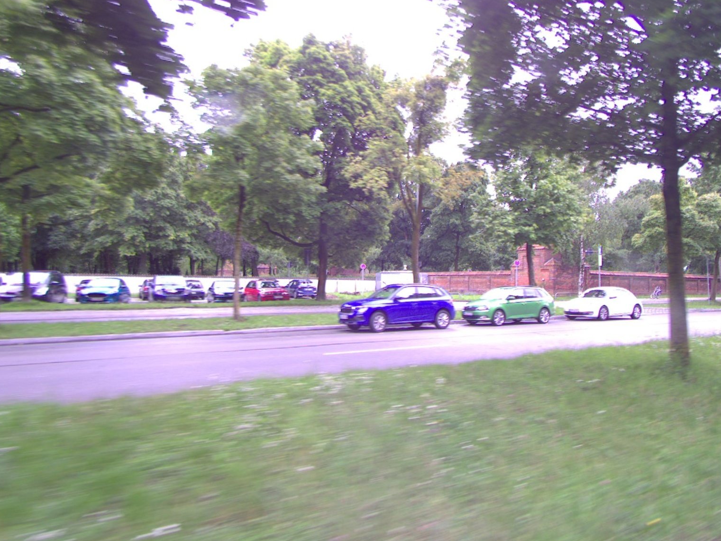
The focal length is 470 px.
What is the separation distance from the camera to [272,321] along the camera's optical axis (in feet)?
52.0

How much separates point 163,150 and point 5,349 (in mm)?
7355

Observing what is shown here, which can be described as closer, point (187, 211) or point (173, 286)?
point (173, 286)

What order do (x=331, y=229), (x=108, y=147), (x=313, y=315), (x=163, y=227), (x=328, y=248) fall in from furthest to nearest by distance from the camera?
(x=163, y=227), (x=328, y=248), (x=331, y=229), (x=313, y=315), (x=108, y=147)

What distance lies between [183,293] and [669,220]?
22.1 metres

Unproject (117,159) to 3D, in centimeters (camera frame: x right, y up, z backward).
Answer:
(-716, 315, -1426)

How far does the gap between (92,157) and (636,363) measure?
1391 cm

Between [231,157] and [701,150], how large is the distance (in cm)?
1263

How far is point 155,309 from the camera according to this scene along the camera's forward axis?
60.1 ft

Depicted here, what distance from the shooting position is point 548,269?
3696 centimetres

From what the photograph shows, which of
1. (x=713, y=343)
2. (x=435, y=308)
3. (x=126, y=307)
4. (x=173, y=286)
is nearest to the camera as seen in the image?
(x=713, y=343)

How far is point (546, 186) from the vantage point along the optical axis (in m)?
20.9

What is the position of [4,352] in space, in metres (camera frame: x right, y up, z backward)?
(-7.16, -1.59, -9.83)

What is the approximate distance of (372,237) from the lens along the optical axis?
25673mm

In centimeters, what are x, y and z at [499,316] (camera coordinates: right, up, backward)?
(532, -170, -1750)

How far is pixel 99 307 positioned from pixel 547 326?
1682cm

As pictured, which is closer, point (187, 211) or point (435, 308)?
point (435, 308)

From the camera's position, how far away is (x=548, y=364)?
6.58 m

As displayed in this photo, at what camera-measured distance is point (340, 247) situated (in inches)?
1116

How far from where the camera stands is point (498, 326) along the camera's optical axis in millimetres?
14876

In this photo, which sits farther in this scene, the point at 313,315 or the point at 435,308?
the point at 313,315

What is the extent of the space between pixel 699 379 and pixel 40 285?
24.9 metres

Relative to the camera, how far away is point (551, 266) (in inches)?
1447
